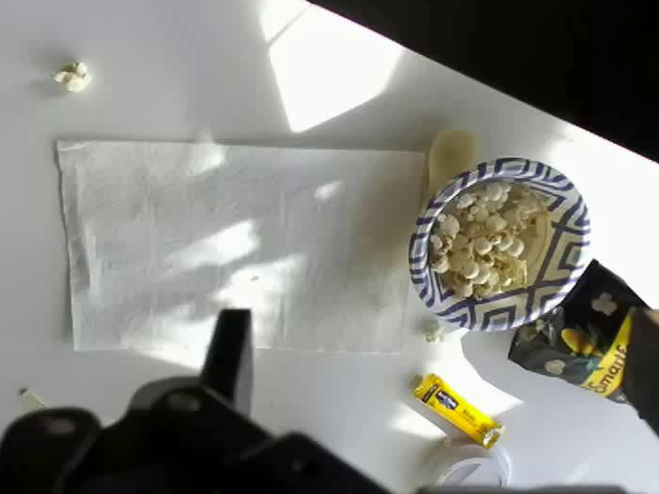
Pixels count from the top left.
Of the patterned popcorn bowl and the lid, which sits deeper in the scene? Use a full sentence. Between the lid and the patterned popcorn bowl, the one that lies farther from the camera is the lid.
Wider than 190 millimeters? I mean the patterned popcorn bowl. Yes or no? no
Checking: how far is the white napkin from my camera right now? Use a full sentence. From the viewpoint of this photo, the white napkin is 569 millimeters away.
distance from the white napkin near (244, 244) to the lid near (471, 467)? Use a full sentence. distance from the white napkin to the lid is roughly 328 millimeters
